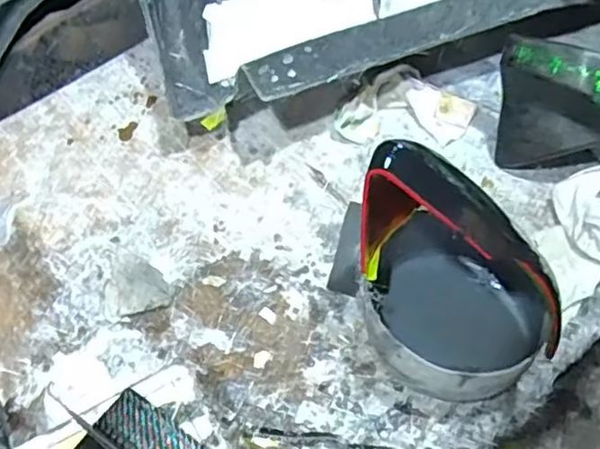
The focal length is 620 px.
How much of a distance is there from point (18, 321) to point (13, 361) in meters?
0.04

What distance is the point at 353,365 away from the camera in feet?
2.19

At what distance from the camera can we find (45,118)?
2.668 feet

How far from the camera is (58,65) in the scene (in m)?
1.50

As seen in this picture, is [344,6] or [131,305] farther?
[344,6]

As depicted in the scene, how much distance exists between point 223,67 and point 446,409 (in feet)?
1.52

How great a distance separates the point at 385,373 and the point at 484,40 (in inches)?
17.80

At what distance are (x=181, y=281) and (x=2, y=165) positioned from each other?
0.29 metres

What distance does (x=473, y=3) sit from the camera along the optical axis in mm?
756

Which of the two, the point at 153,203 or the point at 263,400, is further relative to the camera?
the point at 153,203

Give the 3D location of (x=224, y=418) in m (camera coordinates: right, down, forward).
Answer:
(-0.079, 0.202, 0.643)

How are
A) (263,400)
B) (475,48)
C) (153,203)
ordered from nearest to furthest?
(263,400), (153,203), (475,48)

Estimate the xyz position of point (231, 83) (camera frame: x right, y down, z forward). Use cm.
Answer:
(-8.3, -17.1, 75.1)

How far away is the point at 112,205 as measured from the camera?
75.0 cm

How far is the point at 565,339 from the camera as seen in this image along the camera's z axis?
676 mm

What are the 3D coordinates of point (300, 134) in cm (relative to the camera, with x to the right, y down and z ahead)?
(0.0, -11.6, 80.2)

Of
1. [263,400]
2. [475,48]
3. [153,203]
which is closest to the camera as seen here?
[263,400]

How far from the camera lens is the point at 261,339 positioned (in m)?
0.69

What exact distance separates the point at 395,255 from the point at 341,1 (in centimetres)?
32.6

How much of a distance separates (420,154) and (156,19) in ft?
1.41

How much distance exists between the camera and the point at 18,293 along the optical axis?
0.70m

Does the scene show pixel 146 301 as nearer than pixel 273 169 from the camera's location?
Yes

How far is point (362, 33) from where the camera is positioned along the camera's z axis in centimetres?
74.2
